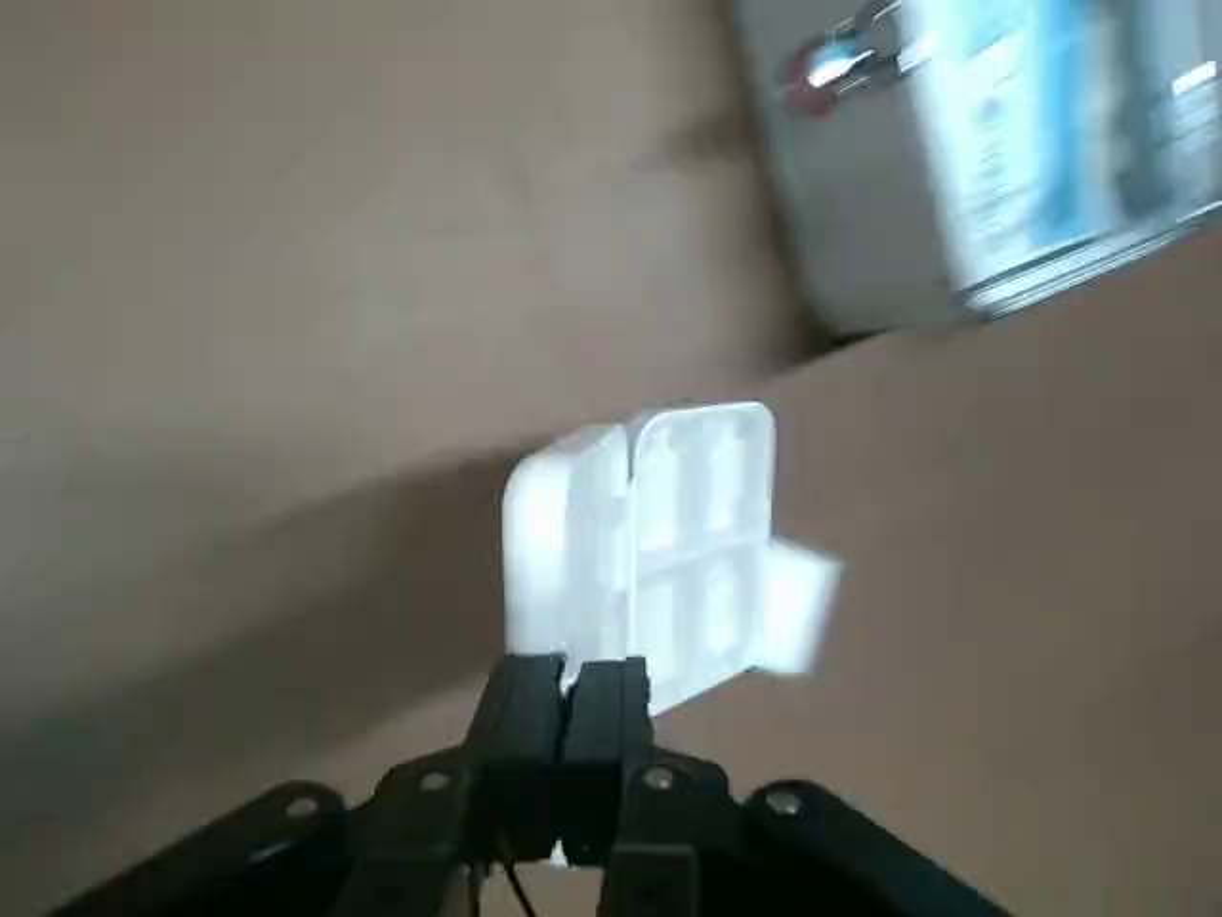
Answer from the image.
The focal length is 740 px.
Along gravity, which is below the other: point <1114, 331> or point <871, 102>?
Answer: Point <1114, 331>
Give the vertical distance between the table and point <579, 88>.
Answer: Approx. 0mm
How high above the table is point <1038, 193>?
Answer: Approx. 81mm
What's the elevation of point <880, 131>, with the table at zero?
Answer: Approx. 78mm
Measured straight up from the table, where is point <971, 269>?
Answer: Approx. 109mm
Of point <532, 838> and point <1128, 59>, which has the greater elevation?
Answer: Point <532, 838>
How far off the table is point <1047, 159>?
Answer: Approx. 83mm
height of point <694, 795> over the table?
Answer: Approx. 269mm
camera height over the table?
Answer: Approx. 355mm
